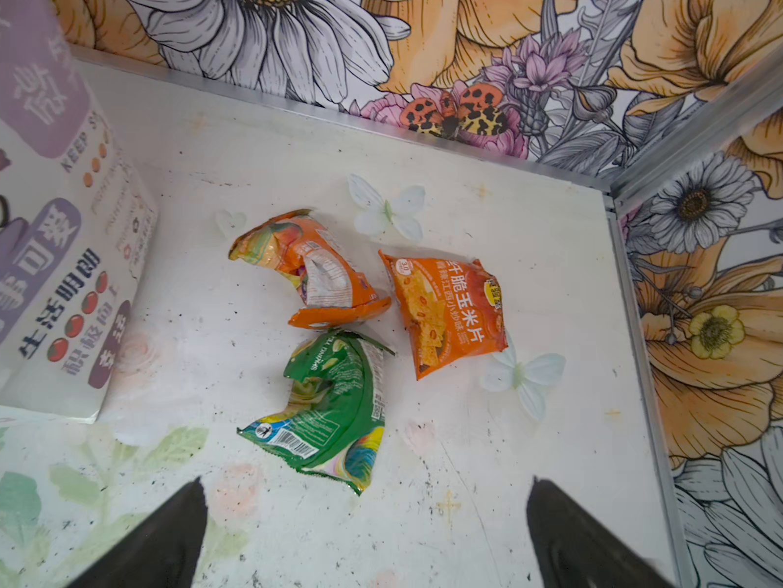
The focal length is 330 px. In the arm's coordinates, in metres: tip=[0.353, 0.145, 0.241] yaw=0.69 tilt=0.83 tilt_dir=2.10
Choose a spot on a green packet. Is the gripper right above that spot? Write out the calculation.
Green packet: at (326, 433)
Going straight down, the gripper lands at: (324, 461)
Error right in the picture ≈ 0.000 m
Error up in the picture ≈ 0.018 m
Picture right, in the arm's axes = (cos(yaw), sin(yaw)) = (cos(0.69), sin(0.69)) = (0.771, 0.637)
Picture up, in the arm's axes = (-sin(yaw), cos(yaw)) = (-0.637, 0.771)
Move = error right × picture right + error up × picture up = 0.000 × (0.771, 0.637) + 0.018 × (-0.637, 0.771) = (-0.011, 0.014) m
New position = tip + move = (0.353, 0.145) + (-0.011, 0.014) = (0.342, 0.159) m
Length of the move = √((-0.011)² + 0.014²) = 0.018 m
Lined up (within 0.02 m)? 0.018 < 0.02, so yes
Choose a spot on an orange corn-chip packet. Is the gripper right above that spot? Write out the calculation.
Orange corn-chip packet: at (447, 292)
Going straight down, the gripper lands at: (324, 461)
Error right in the picture ≈ 0.126 m
Error up in the picture ≈ 0.153 m
Picture right, in the arm's axes = (cos(yaw), sin(yaw)) = (cos(0.69), sin(0.69)) = (0.771, 0.637)
Picture up, in the arm's axes = (-sin(yaw), cos(yaw)) = (-0.637, 0.771)
Move = error right × picture right + error up × picture up = 0.126 × (0.771, 0.637) + 0.153 × (-0.637, 0.771) = (0.000, 0.198) m
New position = tip + move = (0.353, 0.145) + (0.000, 0.198) = (0.353, 0.343) m
Length of the move = √(0.000² + 0.198²) = 0.198 m
Lined up (within 0.02 m)? 0.198 ≥ 0.02, so no
